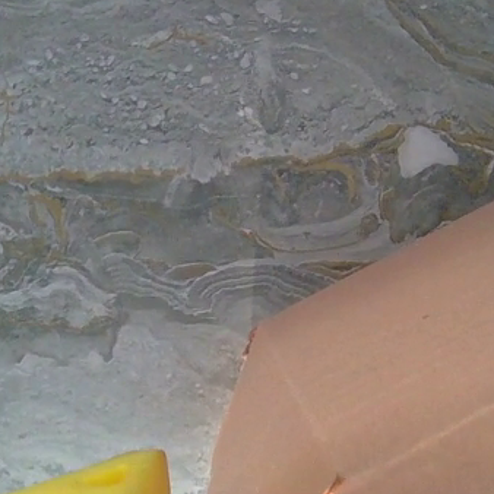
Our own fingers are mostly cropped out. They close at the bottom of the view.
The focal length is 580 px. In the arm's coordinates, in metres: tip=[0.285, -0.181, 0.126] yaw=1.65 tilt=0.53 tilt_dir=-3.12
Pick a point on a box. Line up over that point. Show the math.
Box: at (478, 417)
Where the gripper would land: (248, 389)
Error right in the picture ≈ 0.030 m
Error up in the picture ≈ 0.013 m (as if seen from straight overhead; perspective puts the point's pixel below the landing spot)
Picture right, in the arm's axes = (cos(yaw), sin(yaw)) = (cos(1.65), sin(1.65)) = (-0.079, 0.997)
Picture up, in the arm's axes = (-sin(yaw), cos(yaw)) = (-0.997, -0.079)
Move = error right · picture right + error up · picture up = 0.030 · (-0.079, 0.997) + 0.013 · (-0.997, -0.079) = (-0.015, 0.029) m
Target = tip + move = (0.285, -0.181) + (-0.015, 0.029) = (0.270, -0.152) m
Length of the move = √((-0.015)² + 0.029²) = 0.033 m
Lined up before the move (within 0.02 m)? 0.033 ≥ 0.02, so no
